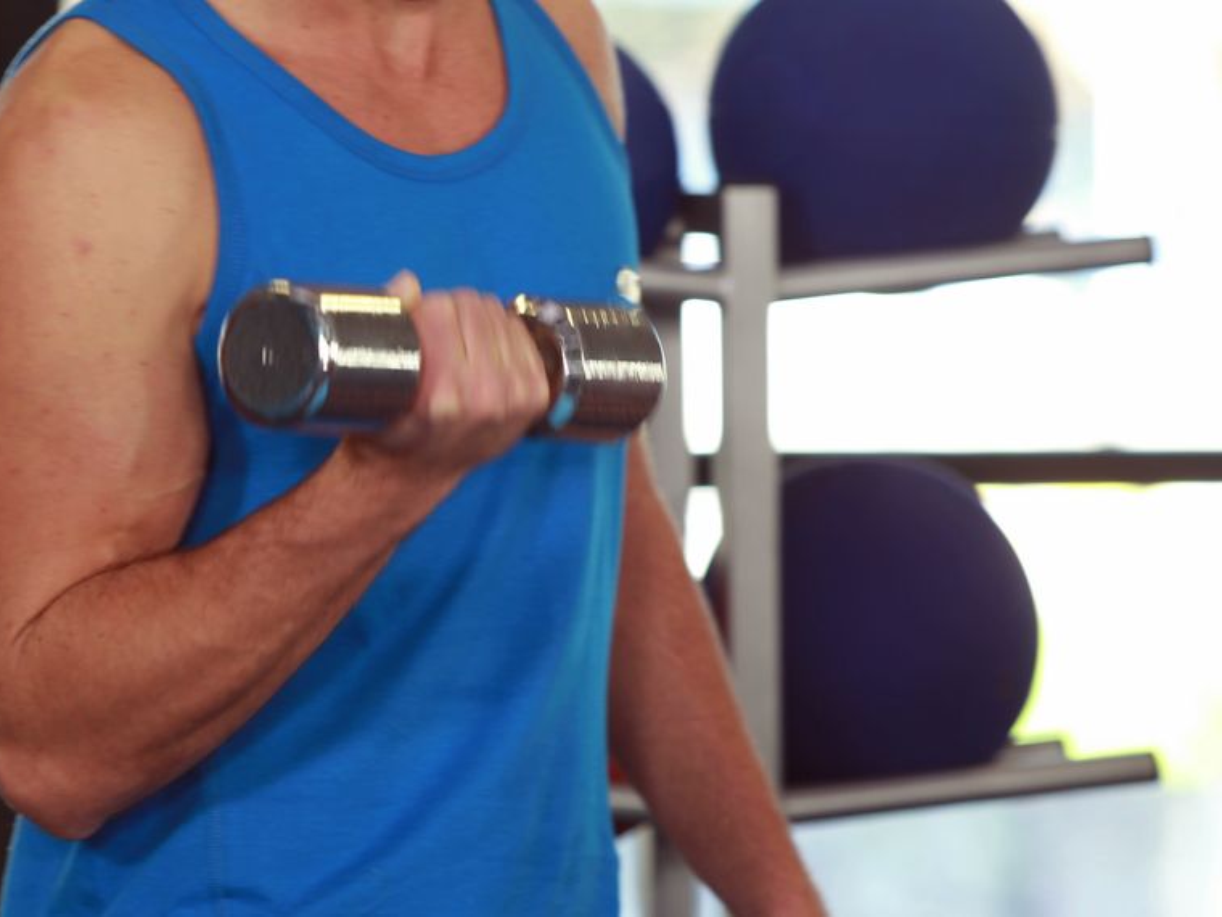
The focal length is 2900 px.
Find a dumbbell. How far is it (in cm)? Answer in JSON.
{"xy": [385, 361], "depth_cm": 134.6}
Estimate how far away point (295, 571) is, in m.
1.440
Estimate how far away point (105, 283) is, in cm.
147.2
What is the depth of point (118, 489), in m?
1.485
